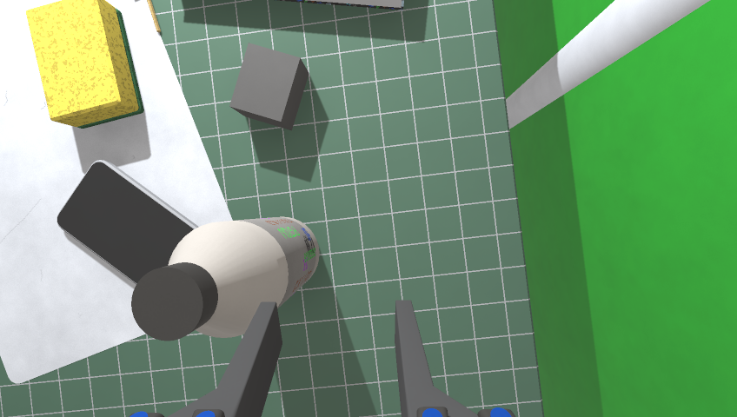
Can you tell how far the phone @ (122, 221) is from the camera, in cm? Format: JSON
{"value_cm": 30.4}

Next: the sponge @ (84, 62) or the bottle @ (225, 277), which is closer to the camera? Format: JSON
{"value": "bottle"}

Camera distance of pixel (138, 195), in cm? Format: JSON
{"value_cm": 30.4}

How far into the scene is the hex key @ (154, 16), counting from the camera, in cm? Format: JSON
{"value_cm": 30.9}

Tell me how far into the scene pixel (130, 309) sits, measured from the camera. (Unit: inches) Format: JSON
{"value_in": 12.3}

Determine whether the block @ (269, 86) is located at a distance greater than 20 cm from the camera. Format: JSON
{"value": true}

